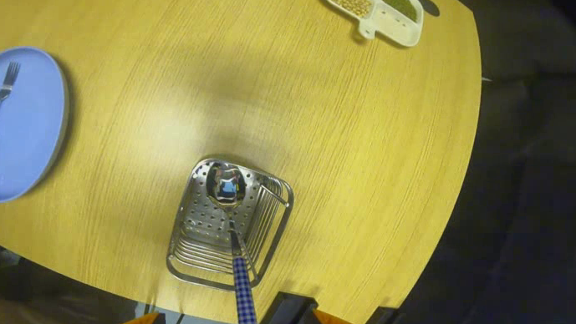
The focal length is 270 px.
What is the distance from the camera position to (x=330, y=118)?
31.4 centimetres

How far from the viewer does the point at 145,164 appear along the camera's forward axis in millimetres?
261

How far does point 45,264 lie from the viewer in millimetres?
224

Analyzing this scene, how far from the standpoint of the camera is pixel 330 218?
1.051 feet

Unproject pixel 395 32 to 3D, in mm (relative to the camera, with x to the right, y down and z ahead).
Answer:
(154, -212, 320)

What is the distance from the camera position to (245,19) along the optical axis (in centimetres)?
28.1

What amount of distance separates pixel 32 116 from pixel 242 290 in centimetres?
31.7

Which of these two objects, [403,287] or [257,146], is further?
[403,287]

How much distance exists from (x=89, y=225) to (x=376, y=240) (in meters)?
0.362

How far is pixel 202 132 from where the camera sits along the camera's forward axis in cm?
27.6

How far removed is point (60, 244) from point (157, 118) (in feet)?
0.703

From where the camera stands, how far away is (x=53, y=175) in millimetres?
228

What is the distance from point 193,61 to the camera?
268mm

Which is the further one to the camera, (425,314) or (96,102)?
(425,314)

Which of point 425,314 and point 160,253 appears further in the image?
point 425,314

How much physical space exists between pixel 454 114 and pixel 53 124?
0.531m

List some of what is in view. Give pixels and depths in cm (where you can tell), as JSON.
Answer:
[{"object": "round light-blue plate", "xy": [32, 141], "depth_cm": 21.0}, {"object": "silver wire cutlery holder", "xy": [198, 240]}, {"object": "blue-and-white checked handle", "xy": [236, 259]}, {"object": "round yellow wooden table", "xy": [198, 66], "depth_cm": 27.0}]

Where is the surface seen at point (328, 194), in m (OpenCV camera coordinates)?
(0.048, 0.042, 0.317)
